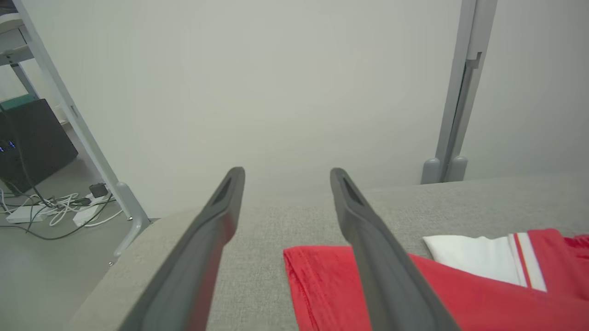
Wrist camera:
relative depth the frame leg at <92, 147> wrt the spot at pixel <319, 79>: 5.7 inches
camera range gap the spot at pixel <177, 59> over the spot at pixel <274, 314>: 12.9 inches
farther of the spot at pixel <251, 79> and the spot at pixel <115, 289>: the spot at pixel <251, 79>
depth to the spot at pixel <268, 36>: 19.5 inches
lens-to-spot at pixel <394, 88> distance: 20.8 inches
